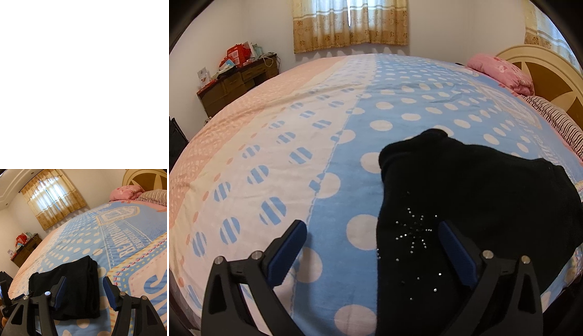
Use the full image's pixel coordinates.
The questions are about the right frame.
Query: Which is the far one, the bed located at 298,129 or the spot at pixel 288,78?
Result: the spot at pixel 288,78
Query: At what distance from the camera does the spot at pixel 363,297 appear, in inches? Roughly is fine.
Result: 4 inches
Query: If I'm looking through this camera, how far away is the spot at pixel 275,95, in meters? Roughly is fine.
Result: 0.36 meters
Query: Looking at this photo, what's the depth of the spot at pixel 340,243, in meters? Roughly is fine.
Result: 0.11 meters
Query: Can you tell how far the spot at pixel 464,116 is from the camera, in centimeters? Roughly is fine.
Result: 26 centimeters
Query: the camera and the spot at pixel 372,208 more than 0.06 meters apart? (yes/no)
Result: yes
